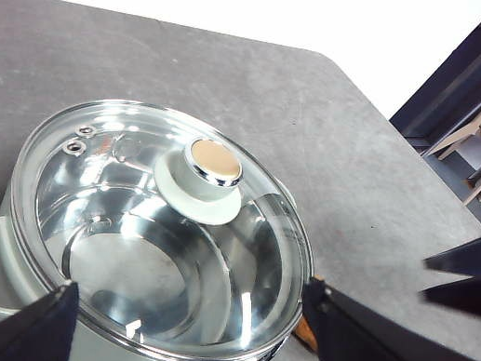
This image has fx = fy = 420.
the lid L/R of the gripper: Left.
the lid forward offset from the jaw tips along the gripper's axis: 293 millimeters.
